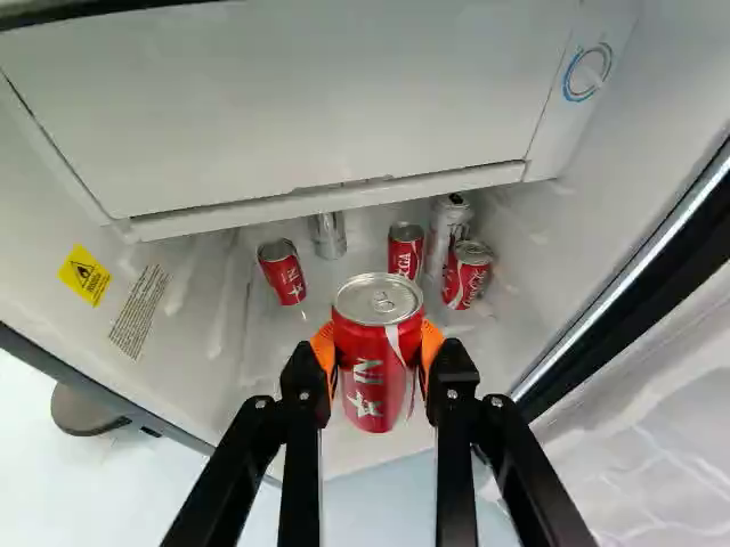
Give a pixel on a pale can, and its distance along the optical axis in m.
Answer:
(447,227), 0.401 m

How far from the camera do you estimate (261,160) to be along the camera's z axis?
0.187 metres

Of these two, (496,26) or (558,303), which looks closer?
(496,26)

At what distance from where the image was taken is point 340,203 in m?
0.236

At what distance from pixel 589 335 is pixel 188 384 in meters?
0.414

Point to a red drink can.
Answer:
(378, 393)

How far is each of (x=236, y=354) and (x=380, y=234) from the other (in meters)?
0.351

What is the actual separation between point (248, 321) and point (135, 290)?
239mm

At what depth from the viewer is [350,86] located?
0.167 metres

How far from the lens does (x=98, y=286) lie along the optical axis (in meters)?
0.182

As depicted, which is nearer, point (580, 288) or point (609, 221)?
point (609, 221)

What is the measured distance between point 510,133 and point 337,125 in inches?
5.53

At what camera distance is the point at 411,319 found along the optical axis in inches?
5.04

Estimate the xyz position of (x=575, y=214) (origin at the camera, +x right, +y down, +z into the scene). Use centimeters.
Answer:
(19.2, -6.8, 26.1)

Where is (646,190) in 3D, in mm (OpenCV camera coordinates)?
(203, -71, 200)

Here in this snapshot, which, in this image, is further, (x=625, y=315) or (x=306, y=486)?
(x=625, y=315)

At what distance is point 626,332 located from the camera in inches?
9.74

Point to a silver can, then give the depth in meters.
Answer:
(329, 235), 0.497 meters

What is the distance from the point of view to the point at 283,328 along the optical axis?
0.446 metres

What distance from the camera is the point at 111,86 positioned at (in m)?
0.138
